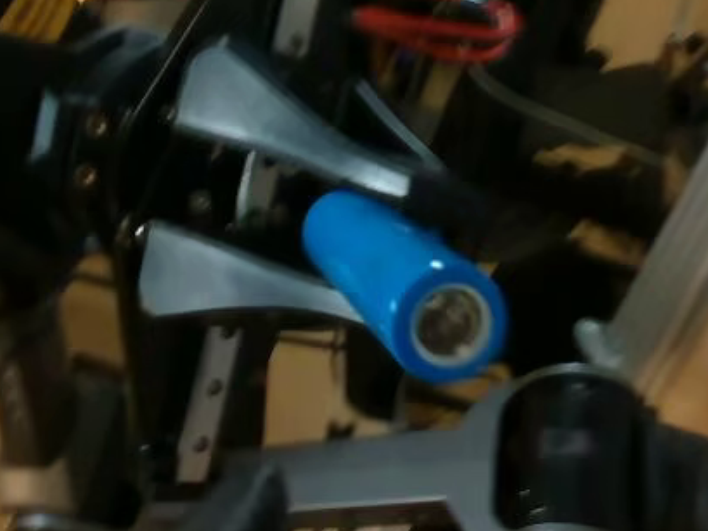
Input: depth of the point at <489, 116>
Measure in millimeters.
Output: 1403 mm.
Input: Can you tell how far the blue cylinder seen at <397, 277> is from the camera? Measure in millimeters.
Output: Roughly 173 mm from the viewpoint.
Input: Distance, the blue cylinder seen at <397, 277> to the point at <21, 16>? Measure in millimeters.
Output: Close to 185 mm.
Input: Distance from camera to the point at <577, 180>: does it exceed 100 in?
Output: No.
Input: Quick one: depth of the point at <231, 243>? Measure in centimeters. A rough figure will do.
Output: That's 25 cm.
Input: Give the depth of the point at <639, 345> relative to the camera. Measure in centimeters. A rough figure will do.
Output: I'd say 74 cm.
